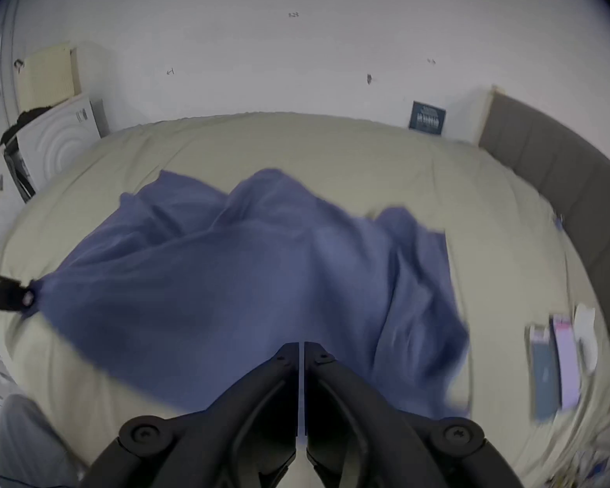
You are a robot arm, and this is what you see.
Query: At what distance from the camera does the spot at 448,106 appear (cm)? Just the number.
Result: 78.6
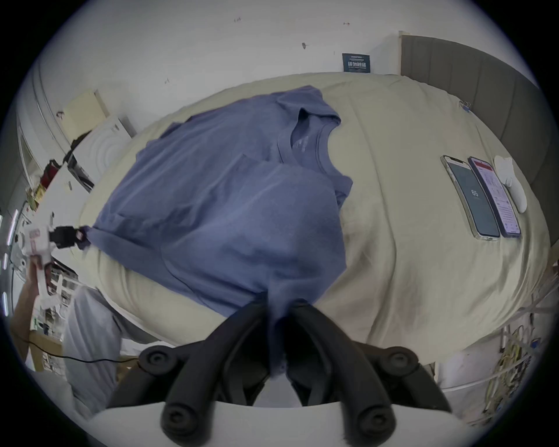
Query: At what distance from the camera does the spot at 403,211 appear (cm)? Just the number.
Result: 13.8
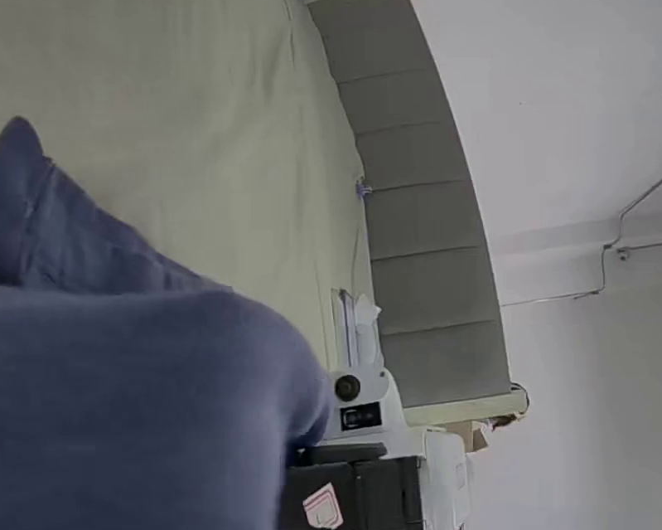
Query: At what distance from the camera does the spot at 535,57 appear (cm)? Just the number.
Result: 180.6
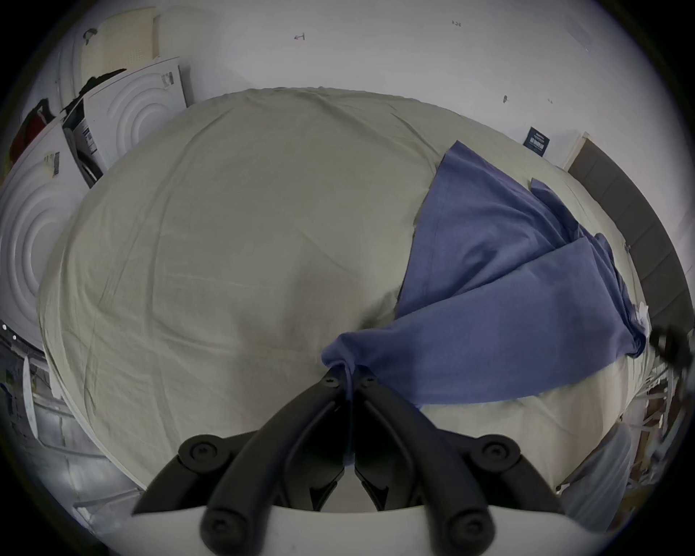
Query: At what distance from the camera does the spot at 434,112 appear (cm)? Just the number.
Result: 50.2
